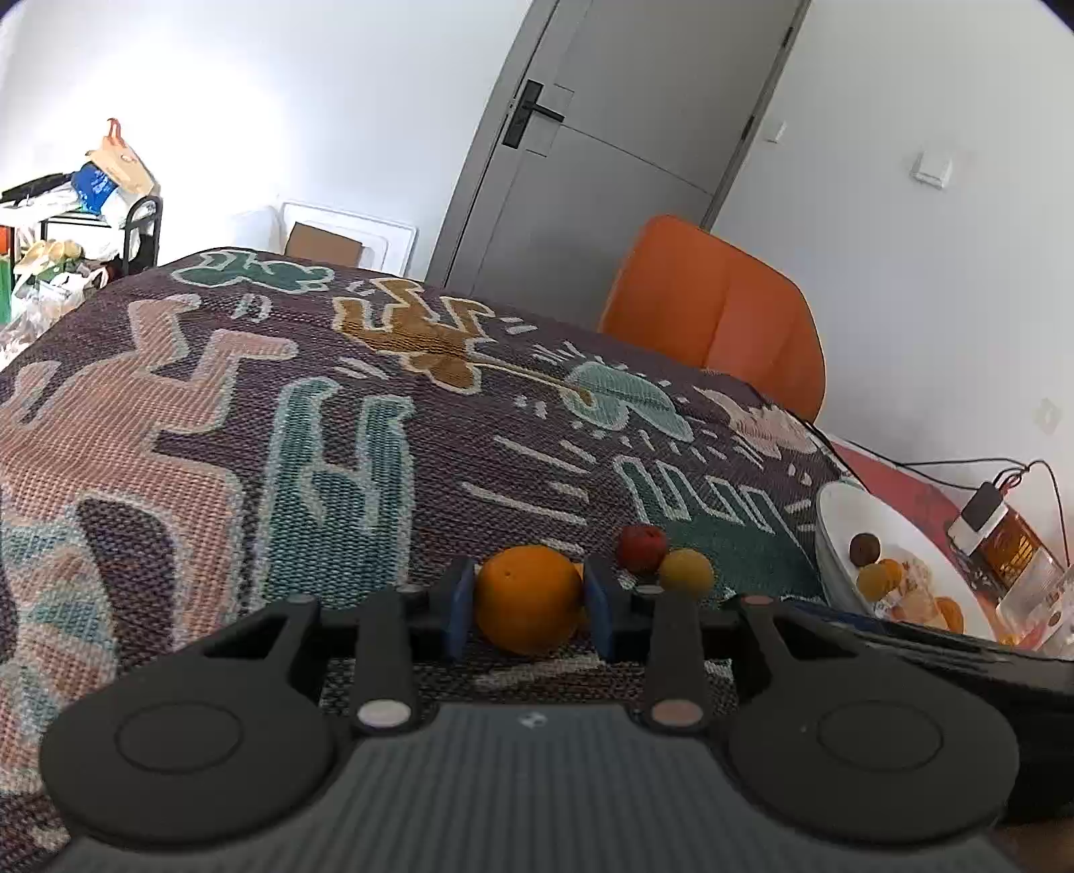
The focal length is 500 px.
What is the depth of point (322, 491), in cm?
19.1
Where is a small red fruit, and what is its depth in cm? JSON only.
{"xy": [643, 544], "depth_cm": 22.2}
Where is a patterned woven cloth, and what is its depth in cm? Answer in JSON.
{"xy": [236, 432], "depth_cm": 19.7}
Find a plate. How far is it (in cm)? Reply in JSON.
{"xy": [848, 510], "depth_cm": 32.1}
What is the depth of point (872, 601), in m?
0.262
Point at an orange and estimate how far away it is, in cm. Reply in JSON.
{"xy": [527, 592], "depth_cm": 13.1}
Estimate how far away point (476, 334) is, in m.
0.383
